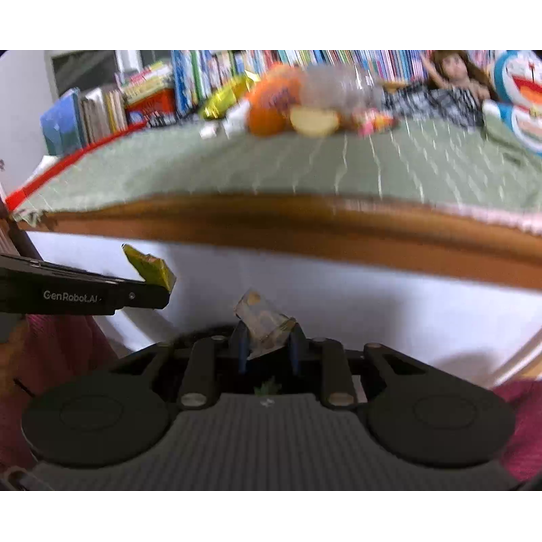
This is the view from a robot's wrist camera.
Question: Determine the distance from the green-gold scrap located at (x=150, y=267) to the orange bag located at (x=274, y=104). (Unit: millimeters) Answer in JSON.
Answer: {"answer_mm": 306}

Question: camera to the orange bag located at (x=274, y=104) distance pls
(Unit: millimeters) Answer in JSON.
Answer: {"answer_mm": 315}

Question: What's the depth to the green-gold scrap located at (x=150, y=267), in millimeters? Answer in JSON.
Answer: {"answer_mm": 135}

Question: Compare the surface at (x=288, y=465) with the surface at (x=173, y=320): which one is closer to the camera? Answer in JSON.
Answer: {"answer": "surface at (x=288, y=465)"}

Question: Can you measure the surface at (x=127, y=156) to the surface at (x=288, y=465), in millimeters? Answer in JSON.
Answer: {"answer_mm": 518}

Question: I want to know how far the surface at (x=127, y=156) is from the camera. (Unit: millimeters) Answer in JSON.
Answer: {"answer_mm": 399}

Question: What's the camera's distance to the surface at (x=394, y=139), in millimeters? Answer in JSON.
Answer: {"answer_mm": 260}

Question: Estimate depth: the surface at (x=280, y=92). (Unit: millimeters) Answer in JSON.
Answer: {"answer_mm": 304}

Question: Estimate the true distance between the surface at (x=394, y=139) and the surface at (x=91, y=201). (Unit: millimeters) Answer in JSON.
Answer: {"answer_mm": 390}

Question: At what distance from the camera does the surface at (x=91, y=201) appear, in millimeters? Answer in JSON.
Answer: {"answer_mm": 255}

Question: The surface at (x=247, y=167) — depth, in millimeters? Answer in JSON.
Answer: {"answer_mm": 211}

